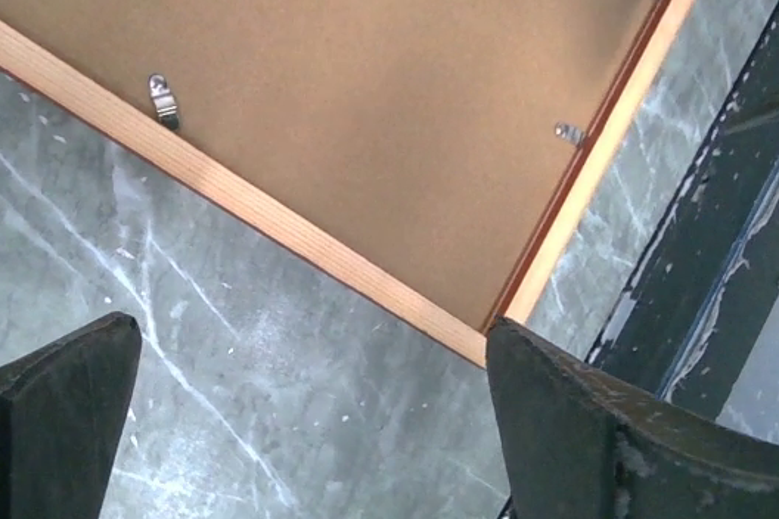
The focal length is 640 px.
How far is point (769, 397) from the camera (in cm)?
43.1
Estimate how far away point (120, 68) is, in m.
0.249
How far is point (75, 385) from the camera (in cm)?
11.4
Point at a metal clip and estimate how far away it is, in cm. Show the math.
Pixel: (160, 92)
Endpoints: (155, 73), (173, 130)
Size in pixels = √((173 - 155)² + (130 - 73)²) = 60 px
True size ≈ 2.4 cm
Distance = focal length × true size / size in pixels = 640 × 2.4 / 60 = 25.6 cm
